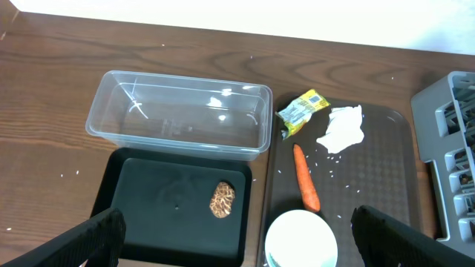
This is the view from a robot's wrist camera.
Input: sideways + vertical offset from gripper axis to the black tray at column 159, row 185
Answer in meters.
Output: left: 0.156 m, down: 0.224 m
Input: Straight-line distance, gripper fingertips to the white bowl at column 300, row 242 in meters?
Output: 0.379 m
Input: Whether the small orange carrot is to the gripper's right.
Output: yes
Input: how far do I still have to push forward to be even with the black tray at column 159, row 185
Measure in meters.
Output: 0.306 m
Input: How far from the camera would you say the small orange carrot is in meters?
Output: 0.445 m
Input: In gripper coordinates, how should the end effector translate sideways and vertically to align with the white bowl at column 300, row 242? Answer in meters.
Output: right: 0.109 m, down: 0.285 m
